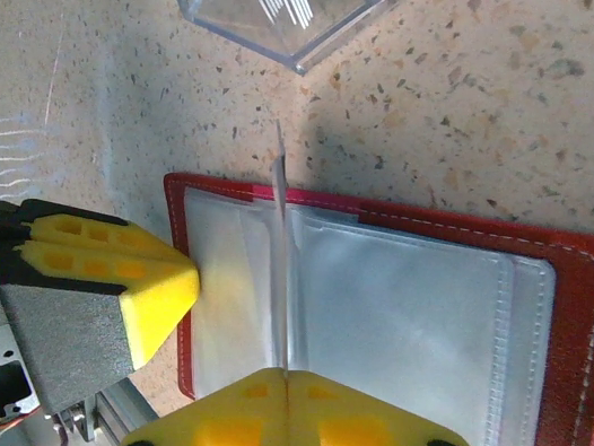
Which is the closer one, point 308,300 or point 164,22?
point 308,300

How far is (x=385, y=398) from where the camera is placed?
0.117m

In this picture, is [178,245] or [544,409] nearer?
[544,409]

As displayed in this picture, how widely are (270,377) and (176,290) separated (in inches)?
3.52

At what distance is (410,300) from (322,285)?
2.7cm

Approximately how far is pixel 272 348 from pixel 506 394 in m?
0.078

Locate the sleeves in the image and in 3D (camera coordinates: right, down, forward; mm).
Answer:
(405, 314), at (26, 22, 107)

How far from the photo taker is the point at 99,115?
22.6 centimetres

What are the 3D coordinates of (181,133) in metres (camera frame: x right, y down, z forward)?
(-0.046, -0.036, 0.176)

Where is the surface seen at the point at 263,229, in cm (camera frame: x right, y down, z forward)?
(-1.1, 0.2, 14.2)

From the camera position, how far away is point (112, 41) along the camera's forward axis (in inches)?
7.87

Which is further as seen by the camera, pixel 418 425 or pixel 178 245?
pixel 178 245

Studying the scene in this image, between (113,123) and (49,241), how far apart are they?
85mm

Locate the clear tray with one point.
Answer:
(247, 37)

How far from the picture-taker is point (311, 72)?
0.405 feet

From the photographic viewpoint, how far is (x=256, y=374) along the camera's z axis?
87 mm

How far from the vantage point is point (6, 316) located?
0.136 meters

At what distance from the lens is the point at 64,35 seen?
23.5 centimetres

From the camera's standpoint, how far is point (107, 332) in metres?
0.145
